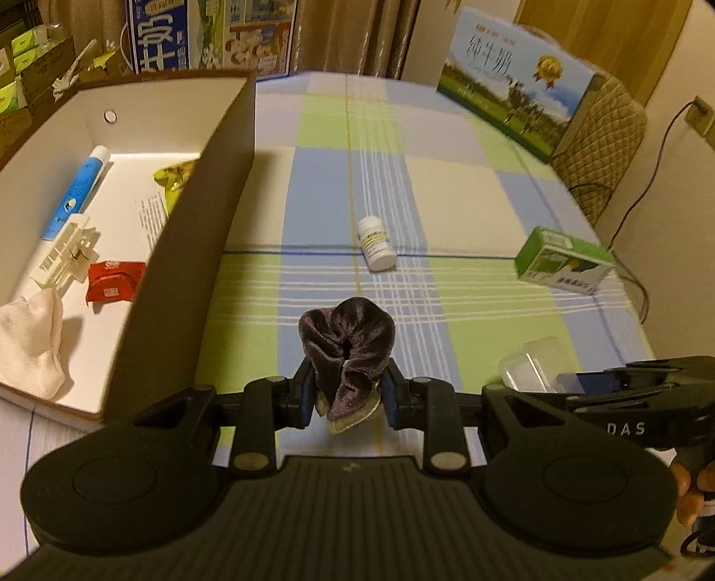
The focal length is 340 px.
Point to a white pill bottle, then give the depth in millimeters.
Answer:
[376, 242], 297 millimeters

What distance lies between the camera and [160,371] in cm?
15.4

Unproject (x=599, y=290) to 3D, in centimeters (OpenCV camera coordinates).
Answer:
(31.4, 0.2, 35.3)

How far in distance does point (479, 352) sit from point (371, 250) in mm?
132

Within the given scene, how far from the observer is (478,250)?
349 millimetres

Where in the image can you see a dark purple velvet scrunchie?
(347, 349)

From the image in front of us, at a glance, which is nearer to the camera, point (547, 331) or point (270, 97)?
point (547, 331)

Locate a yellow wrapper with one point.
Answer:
(174, 176)

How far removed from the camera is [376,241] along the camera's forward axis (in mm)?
298

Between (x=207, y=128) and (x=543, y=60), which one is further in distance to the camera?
(x=543, y=60)

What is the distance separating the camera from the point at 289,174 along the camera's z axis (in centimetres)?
36.4

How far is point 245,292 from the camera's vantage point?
0.896ft

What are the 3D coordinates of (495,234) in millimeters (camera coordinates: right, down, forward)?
(163, -65, 369)

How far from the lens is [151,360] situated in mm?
144

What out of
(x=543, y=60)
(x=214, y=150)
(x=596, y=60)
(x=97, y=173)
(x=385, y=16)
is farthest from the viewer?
(x=385, y=16)

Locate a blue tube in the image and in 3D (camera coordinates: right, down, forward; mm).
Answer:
(78,190), at (-325, -115, 278)

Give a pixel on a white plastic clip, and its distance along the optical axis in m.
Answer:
(65, 256), 0.219 m

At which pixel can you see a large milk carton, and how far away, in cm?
(516, 82), 45.2 cm

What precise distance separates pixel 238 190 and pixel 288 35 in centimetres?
35.7

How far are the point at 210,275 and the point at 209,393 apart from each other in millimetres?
189

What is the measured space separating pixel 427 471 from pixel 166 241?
0.516 ft

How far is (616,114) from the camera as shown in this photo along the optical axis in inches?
22.32

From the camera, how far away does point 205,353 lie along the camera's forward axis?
235 mm
